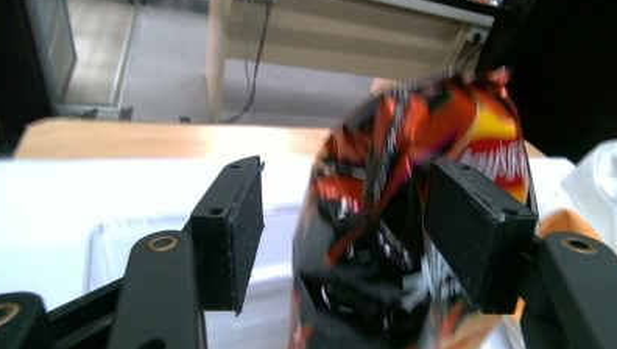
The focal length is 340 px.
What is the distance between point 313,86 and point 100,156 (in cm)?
206.1

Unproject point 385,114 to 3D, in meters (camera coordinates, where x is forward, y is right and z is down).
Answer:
(0.122, 0.028, -0.022)

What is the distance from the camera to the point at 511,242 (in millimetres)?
73

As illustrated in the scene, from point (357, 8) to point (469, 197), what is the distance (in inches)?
62.72

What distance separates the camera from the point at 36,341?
5.5 centimetres

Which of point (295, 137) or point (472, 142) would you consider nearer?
point (472, 142)

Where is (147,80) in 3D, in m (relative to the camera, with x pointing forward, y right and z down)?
(1.824, -0.871, -0.510)

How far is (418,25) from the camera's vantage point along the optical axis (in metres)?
1.640

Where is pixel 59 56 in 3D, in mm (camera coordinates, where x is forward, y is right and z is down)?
(1478, -1091, -517)

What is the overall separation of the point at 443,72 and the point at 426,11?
1.234 feet

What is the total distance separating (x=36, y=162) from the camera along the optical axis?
0.974 ft

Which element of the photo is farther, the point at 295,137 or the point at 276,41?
the point at 276,41

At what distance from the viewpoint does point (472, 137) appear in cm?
12.9

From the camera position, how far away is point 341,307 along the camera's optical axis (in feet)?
0.434

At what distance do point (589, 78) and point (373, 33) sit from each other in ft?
2.851

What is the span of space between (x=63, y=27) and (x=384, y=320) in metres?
1.916

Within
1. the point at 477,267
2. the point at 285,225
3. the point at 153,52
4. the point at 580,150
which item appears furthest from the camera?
the point at 153,52

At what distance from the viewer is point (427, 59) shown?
180.0 centimetres

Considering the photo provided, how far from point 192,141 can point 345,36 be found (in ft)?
4.384

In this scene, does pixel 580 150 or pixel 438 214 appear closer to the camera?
pixel 438 214

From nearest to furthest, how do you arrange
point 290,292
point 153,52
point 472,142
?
1. point 472,142
2. point 290,292
3. point 153,52

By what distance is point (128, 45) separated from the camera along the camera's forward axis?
209.6 centimetres

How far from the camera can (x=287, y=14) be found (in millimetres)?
1407
